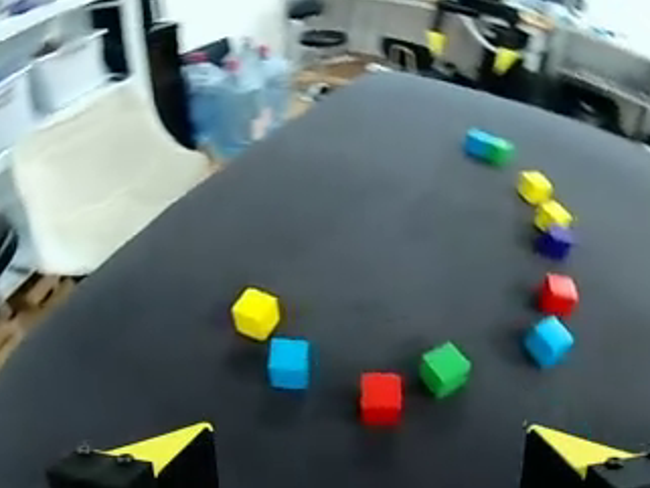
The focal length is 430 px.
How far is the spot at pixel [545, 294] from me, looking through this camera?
Approximately 39.6 cm.

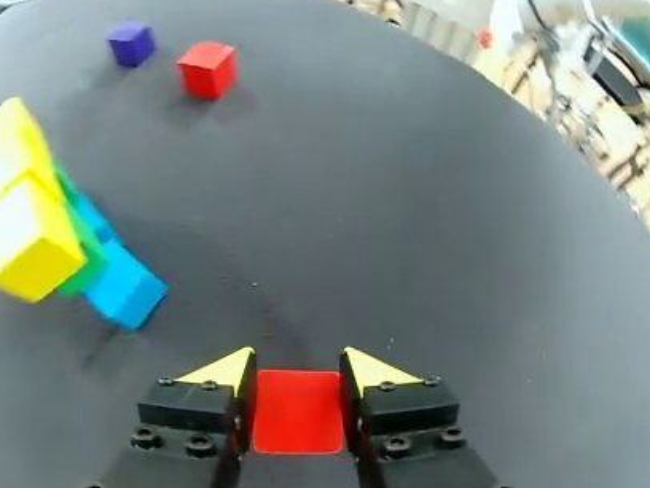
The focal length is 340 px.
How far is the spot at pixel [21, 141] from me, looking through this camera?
Approximately 8.8 cm.

